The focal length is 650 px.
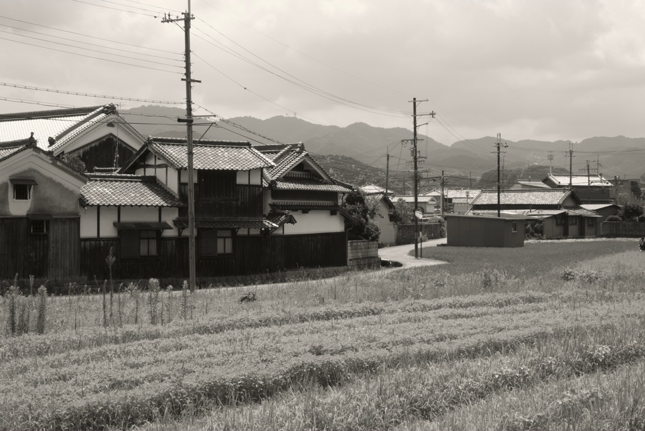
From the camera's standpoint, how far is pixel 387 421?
303 inches

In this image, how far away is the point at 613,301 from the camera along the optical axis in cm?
1662

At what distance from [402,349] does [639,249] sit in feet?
120

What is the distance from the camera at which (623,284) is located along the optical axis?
21.0 m

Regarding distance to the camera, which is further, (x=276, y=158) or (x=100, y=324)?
(x=276, y=158)

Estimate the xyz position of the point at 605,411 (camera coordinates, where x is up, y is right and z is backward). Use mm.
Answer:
(-2335, 3386, -7770)

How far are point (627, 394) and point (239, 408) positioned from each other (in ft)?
16.0

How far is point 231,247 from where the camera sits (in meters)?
28.5

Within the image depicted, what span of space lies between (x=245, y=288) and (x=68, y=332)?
39.7 feet

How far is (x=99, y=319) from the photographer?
46.8 feet

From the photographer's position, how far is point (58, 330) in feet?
41.0

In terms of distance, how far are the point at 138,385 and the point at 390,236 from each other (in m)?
46.6

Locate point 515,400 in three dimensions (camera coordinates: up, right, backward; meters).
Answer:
(-2.29, 2.40, -8.08)

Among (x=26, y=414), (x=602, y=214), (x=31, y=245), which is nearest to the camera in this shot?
(x=26, y=414)

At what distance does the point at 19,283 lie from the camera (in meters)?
22.3

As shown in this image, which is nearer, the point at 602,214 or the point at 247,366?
the point at 247,366

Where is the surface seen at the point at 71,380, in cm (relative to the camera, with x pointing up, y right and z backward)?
(-214, -327, -848)

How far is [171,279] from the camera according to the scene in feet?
85.3

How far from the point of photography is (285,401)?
26.7ft

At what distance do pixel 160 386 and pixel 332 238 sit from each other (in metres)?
25.7

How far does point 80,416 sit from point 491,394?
207 inches

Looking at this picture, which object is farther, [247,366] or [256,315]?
[256,315]

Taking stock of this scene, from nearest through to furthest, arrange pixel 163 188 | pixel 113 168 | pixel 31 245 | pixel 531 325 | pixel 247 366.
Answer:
pixel 247 366, pixel 531 325, pixel 31 245, pixel 163 188, pixel 113 168
